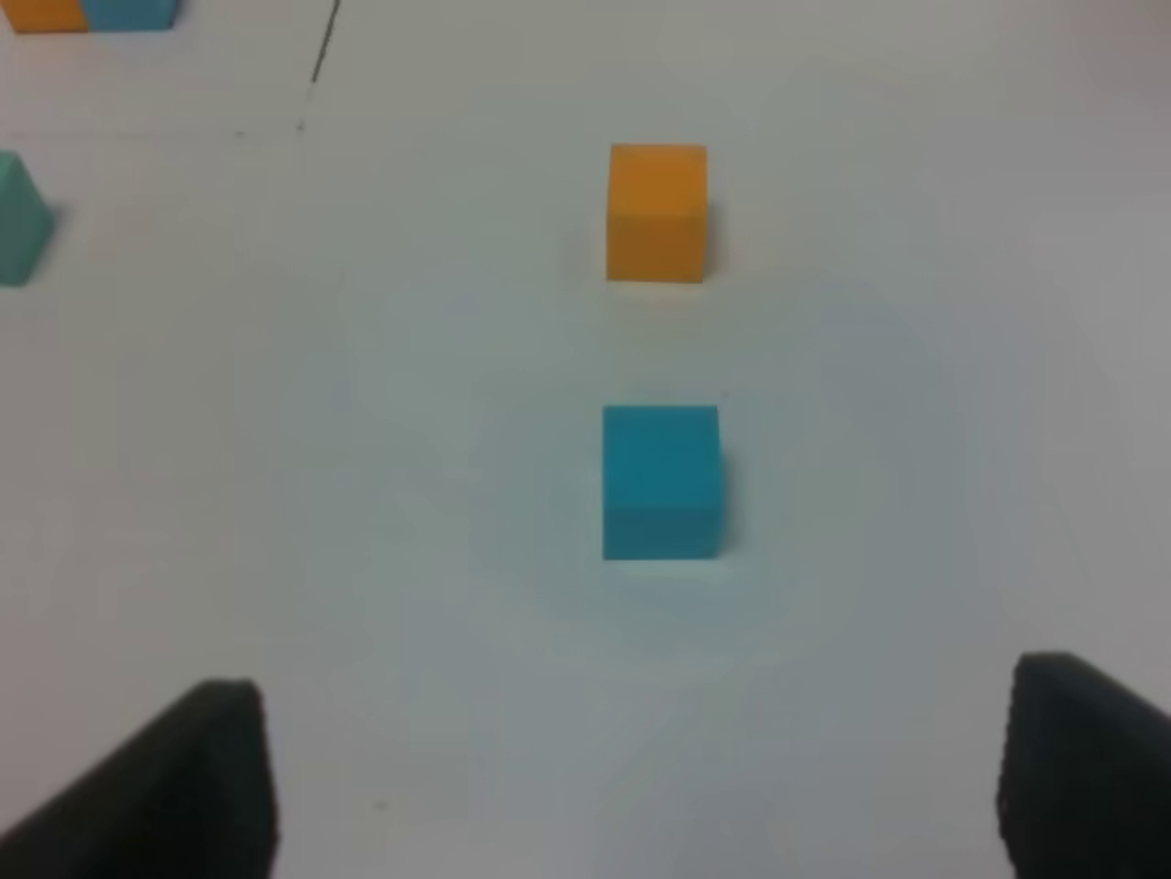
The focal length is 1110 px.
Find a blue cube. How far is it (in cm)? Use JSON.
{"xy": [663, 480], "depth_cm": 36.7}
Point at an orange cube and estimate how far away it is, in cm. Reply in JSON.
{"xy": [659, 209], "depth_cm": 44.2}
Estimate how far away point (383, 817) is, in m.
0.340
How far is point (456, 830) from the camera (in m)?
0.338
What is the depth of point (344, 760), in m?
0.350
